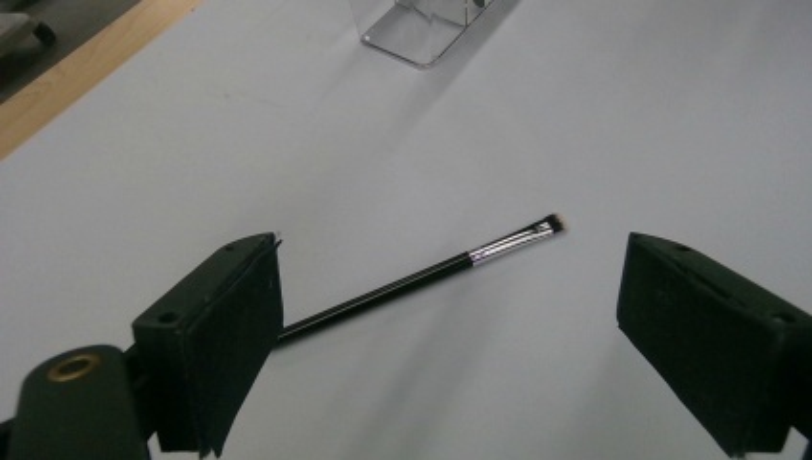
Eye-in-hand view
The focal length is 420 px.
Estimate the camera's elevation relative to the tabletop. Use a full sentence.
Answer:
The lens's height over the tabletop is 7.1 inches.
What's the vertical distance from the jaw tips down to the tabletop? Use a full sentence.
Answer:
To bring its tips level with the tabletop, the hand must descend 3.0 inches.
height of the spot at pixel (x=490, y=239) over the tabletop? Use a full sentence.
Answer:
Measured up from the tabletop, the spot at pixel (x=490, y=239) is at 0.0 inches.
